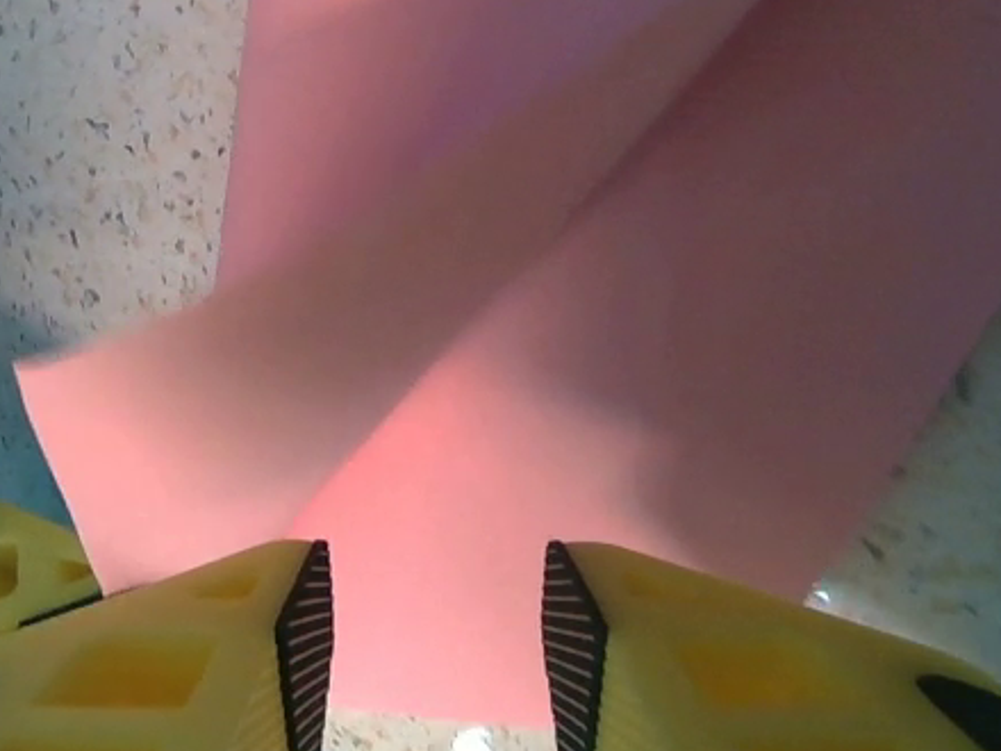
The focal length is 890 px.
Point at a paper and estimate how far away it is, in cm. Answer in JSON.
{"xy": [499, 328], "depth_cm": 11.2}
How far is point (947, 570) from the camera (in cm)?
8.6
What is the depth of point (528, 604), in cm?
12.1
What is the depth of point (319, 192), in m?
0.126
